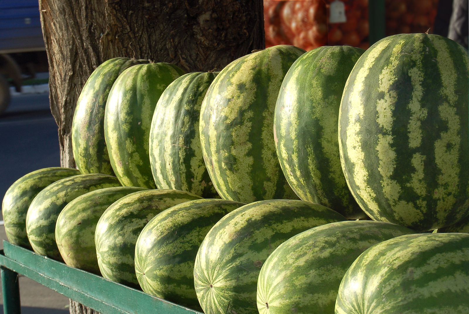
Measure longest side of the watermelon near (315,127).
0.3 m

